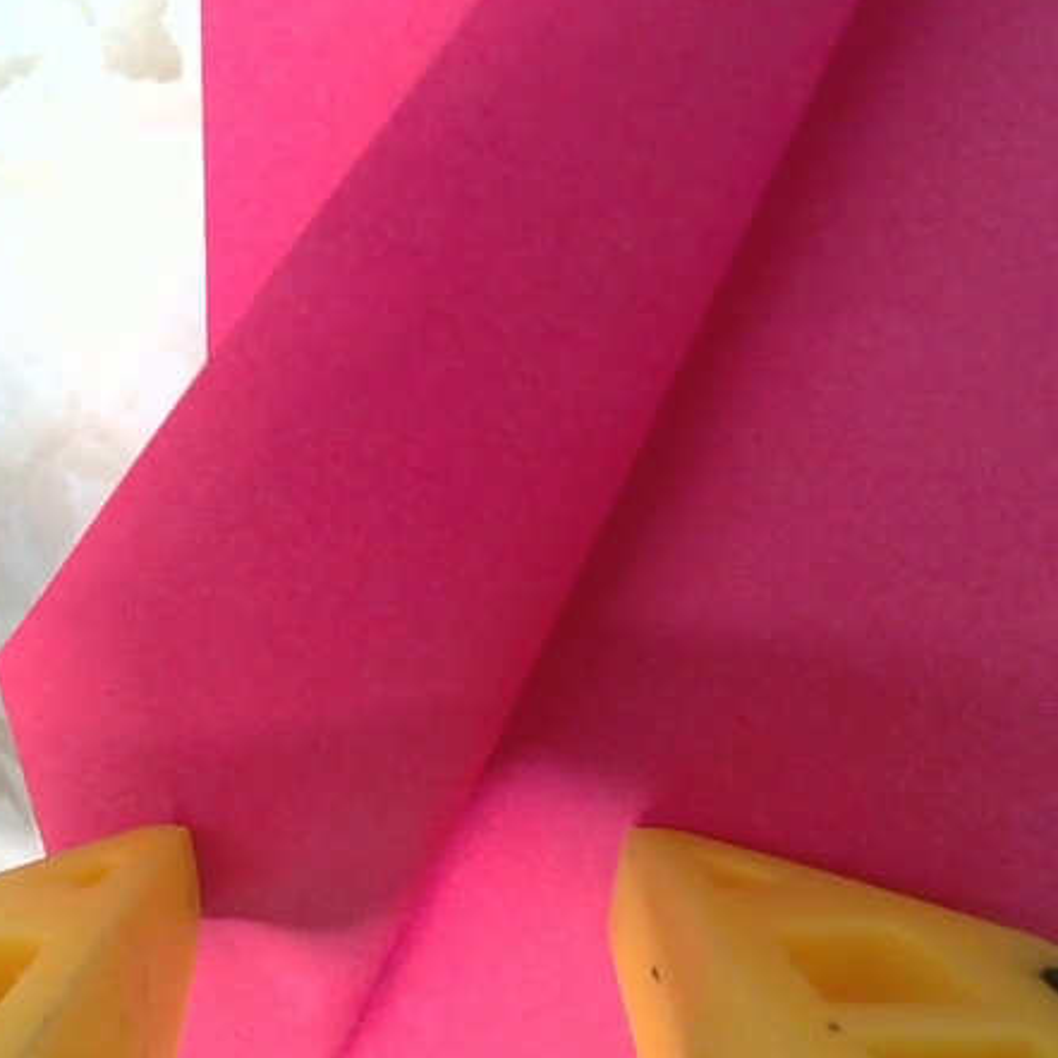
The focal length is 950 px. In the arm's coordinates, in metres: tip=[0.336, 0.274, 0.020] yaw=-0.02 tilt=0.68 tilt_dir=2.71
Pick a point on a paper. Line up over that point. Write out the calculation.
Paper: at (599, 410)
Spot straight below the gripper: (439, 851)
Offset right in the image ≈ 0.015 m
Offset up in the image ≈ 0.045 m
Image right, in the arm's axes = (cos(yaw), sin(yaw)) = (cos(-0.02), sin(-0.02)) = (1.000, -0.020)
Image up, in the arm's axes = (-sin(yaw), cos(yaw)) = (0.020, 1.000)
Move = offset right × image right + offset up × image up = 0.015 × (1.000, -0.020) + 0.045 × (0.020, 1.000) = (0.016, 0.045) m
Target = tip + move = (0.336, 0.274) + (0.016, 0.045) = (0.352, 0.319) m
Length of the move = √(0.016² + 0.045²) = 0.048 m
Lined up before the move (within 0.02 m)? 0.048 ≥ 0.02, so no
